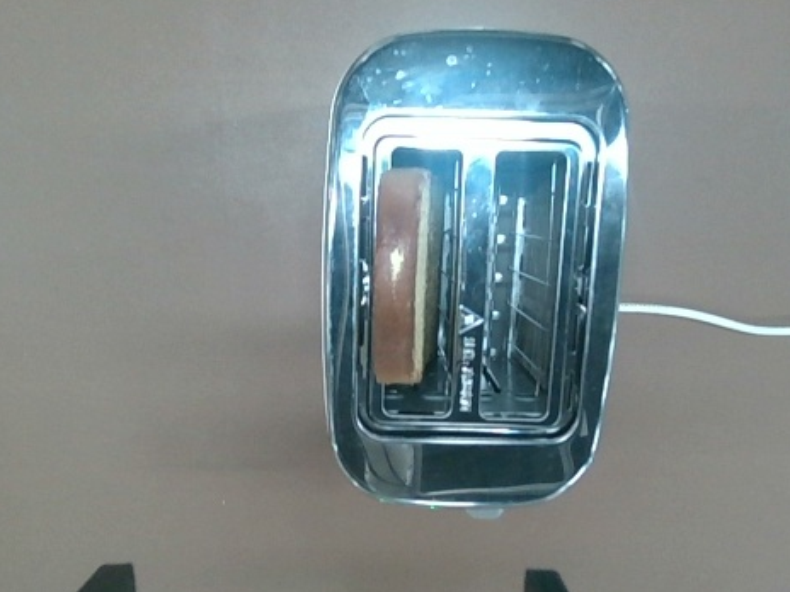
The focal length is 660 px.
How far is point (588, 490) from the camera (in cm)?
55.5
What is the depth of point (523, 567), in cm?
57.0
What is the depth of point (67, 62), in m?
0.490
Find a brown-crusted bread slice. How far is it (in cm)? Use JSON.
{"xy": [407, 198], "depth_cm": 28.9}
